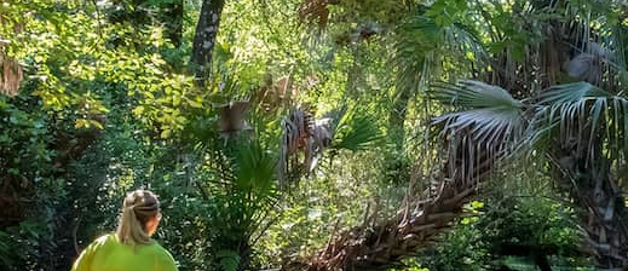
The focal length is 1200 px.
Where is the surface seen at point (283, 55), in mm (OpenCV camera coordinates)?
(-398, -1075, 16276)

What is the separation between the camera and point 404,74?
13.2 meters

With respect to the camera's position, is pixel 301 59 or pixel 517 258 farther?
pixel 517 258

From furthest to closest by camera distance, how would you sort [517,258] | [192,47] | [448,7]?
1. [517,258]
2. [192,47]
3. [448,7]

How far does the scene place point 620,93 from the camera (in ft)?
42.6

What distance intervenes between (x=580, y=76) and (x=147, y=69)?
5977 millimetres

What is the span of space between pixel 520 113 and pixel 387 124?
4.56 metres

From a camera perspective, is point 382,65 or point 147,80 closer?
point 147,80

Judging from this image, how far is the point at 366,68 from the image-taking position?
14.0m

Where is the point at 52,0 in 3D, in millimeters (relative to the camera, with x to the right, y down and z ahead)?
(-1953, -1008, 9266)

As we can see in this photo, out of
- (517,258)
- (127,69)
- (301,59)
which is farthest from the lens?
(517,258)

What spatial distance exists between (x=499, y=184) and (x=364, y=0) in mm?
7212

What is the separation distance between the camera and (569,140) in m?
13.6

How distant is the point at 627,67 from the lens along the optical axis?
45.1ft

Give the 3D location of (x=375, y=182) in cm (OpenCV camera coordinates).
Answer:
(102, 77, 1978)

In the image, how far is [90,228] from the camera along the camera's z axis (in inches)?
557

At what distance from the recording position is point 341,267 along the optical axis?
17.2 m

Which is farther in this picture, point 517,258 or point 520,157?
point 517,258

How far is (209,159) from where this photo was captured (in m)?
16.6

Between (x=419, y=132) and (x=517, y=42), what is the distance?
7709 mm

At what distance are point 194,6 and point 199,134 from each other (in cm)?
832

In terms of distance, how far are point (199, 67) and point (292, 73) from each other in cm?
179

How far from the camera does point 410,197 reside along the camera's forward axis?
16.6m
